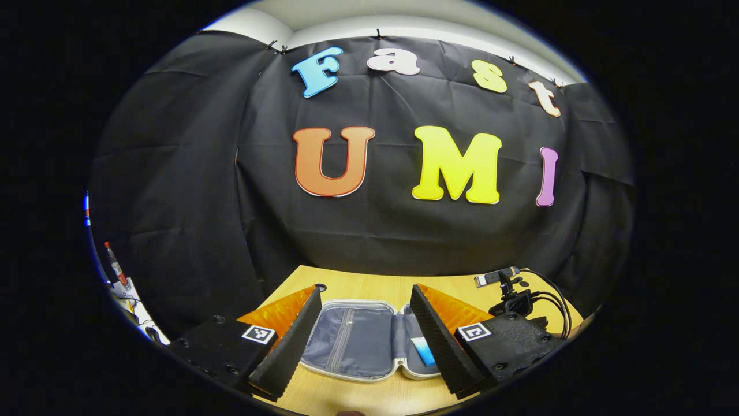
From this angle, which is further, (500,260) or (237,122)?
(500,260)

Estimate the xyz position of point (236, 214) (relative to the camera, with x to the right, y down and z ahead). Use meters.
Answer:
(-0.502, 0.017, 0.570)

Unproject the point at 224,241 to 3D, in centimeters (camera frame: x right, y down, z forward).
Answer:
(-52.8, 13.2, 50.9)

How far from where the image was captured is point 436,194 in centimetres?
58.6

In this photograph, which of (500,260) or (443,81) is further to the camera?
(500,260)

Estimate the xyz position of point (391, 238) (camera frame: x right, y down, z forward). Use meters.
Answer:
(0.081, 0.115, 0.630)

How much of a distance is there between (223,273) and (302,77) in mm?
963

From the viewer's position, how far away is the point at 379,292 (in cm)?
54.0

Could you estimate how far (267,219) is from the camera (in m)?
0.648

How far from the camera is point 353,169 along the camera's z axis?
1.988ft

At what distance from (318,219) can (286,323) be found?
578mm

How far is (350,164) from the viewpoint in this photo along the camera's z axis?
0.606 meters

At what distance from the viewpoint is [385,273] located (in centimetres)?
65.8

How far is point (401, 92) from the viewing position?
54.3 cm

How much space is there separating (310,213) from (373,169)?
0.935 ft

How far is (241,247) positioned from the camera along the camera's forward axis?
583mm

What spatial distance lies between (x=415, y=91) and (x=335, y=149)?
0.397 metres

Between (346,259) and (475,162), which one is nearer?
(475,162)

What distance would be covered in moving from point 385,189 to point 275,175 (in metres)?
0.412

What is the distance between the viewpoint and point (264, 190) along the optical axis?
0.606 meters

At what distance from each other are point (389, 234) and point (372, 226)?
71 millimetres
